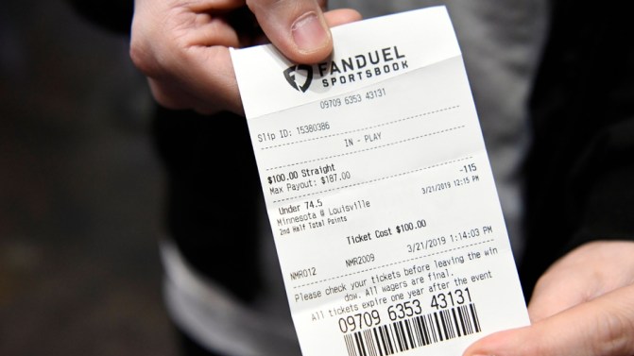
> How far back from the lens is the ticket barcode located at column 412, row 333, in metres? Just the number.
0.296
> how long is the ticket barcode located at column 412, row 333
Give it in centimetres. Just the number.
4.8
